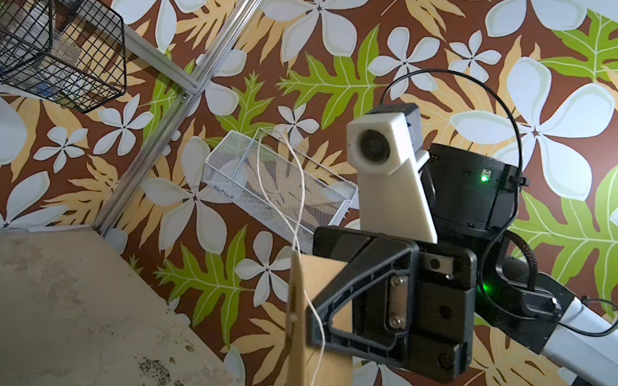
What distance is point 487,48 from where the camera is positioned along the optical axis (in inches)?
27.32

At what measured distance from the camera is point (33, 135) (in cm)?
54.0

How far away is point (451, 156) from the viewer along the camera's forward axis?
301mm

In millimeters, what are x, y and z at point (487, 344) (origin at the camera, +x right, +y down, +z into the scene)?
(314, 248, 671)

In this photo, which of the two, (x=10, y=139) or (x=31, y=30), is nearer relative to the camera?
(x=31, y=30)

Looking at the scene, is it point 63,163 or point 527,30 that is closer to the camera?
point 63,163

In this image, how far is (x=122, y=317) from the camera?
1.947 feet

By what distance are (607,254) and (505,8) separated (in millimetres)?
457

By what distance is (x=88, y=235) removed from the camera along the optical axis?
28.21 inches

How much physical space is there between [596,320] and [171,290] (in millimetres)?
731

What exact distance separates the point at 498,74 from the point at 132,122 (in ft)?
2.439

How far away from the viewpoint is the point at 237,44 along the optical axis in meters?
0.803

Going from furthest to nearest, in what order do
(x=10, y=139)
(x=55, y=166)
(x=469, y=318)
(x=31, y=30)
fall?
(x=55, y=166)
(x=10, y=139)
(x=31, y=30)
(x=469, y=318)

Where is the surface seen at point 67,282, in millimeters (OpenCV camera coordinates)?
(-401, 136, 570)

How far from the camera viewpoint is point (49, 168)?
1.987 feet

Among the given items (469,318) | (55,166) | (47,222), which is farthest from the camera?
(47,222)

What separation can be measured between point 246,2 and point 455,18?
0.454 m

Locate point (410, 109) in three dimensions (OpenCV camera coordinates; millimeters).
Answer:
(65, -52, 230)

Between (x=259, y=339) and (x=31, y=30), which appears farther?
(x=259, y=339)

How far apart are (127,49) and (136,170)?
29.7 cm

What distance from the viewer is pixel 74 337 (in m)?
0.495

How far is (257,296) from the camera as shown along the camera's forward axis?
75.6cm

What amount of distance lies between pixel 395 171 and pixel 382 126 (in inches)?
1.14
